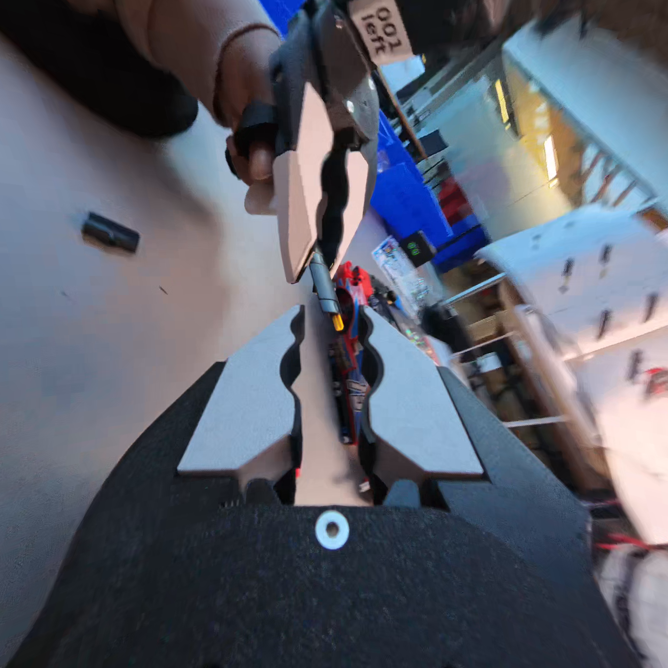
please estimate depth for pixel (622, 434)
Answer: Looking through the camera, pixel (622, 434) is about 36.1 centimeters away.
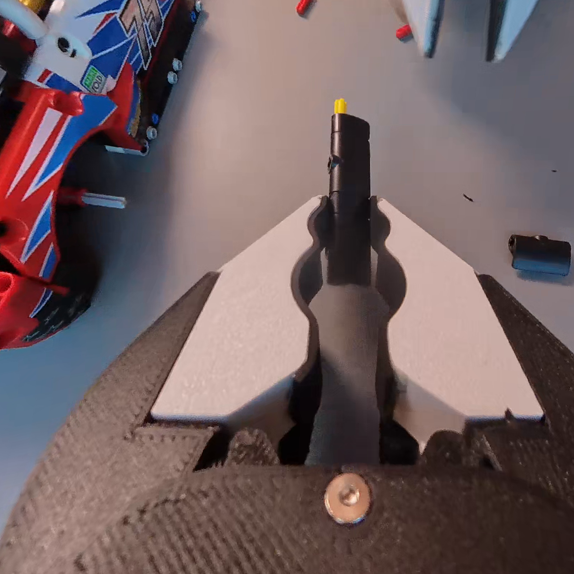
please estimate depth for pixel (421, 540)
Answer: Looking through the camera, pixel (421, 540) is about 4.9 centimeters away.
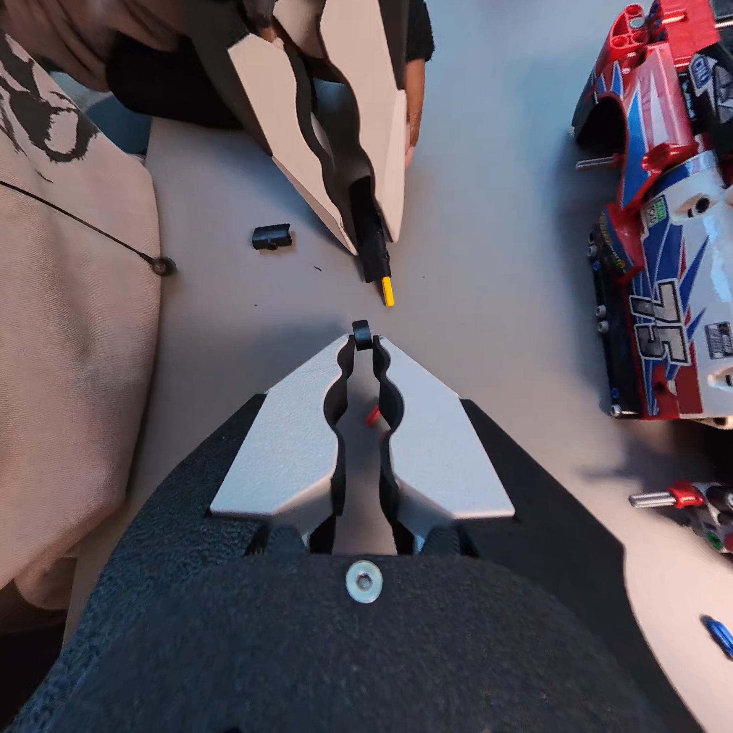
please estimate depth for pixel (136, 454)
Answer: Looking through the camera, pixel (136, 454) is about 19.0 centimeters away.
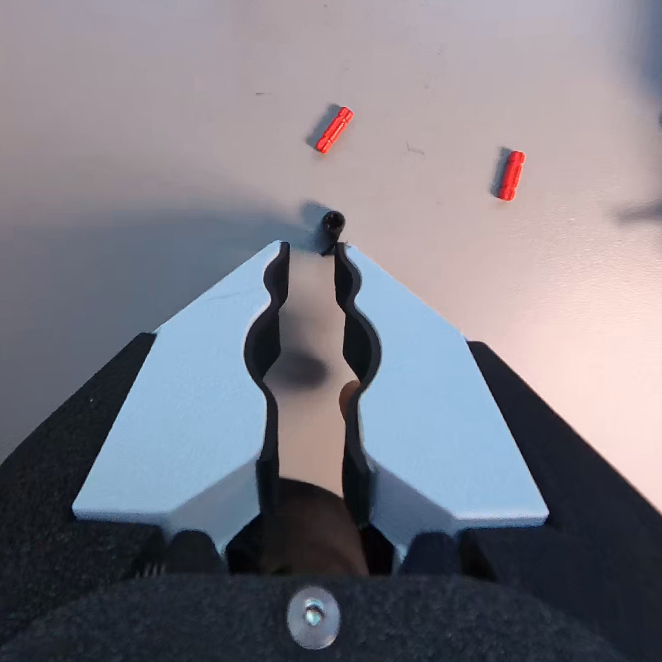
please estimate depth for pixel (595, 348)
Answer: Looking through the camera, pixel (595, 348) is about 16.7 centimeters away.
